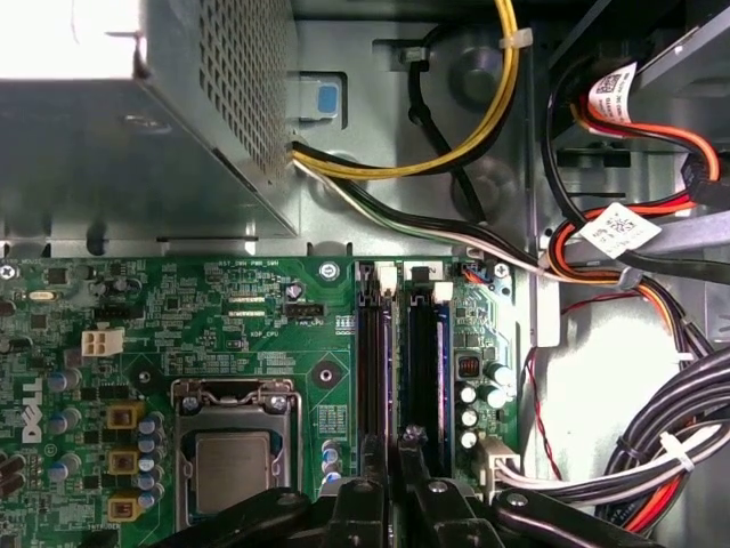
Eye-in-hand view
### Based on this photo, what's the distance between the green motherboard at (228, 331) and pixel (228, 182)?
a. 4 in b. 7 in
a

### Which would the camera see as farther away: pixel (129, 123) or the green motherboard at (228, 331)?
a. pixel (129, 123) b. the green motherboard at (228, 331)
b

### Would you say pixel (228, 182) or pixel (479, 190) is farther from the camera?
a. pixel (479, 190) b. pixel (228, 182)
a

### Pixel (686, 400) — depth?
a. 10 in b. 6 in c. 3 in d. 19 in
b

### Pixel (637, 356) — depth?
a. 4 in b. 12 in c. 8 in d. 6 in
c

